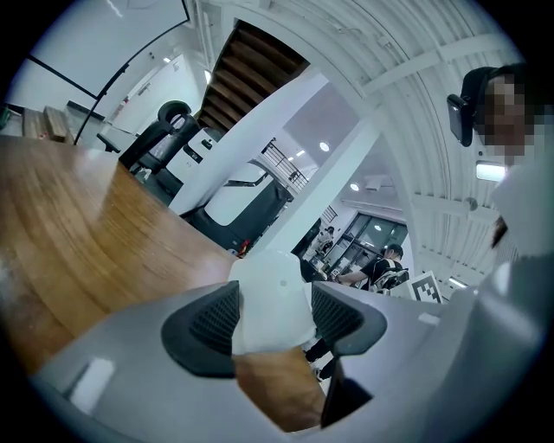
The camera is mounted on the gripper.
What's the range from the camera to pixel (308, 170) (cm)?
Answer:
The camera is 683.0 centimeters from pixel (308, 170).
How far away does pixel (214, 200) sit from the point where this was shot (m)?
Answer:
1.349 meters or so.
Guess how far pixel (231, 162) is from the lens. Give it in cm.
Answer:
It's roughly 136.3 centimeters from the lens.
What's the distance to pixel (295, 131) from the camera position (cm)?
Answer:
Depth: 554.8 centimeters.
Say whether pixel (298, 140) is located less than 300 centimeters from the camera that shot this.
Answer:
nope
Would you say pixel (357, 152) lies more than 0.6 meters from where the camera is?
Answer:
yep
